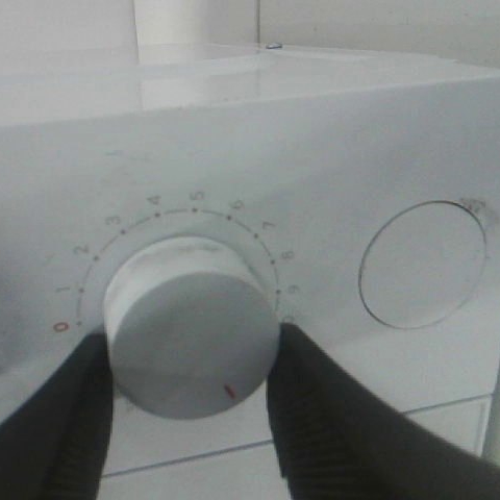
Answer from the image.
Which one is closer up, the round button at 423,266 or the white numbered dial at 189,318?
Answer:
The white numbered dial
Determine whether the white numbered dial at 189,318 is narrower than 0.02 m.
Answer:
No
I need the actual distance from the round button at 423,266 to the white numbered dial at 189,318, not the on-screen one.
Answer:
6.4 cm
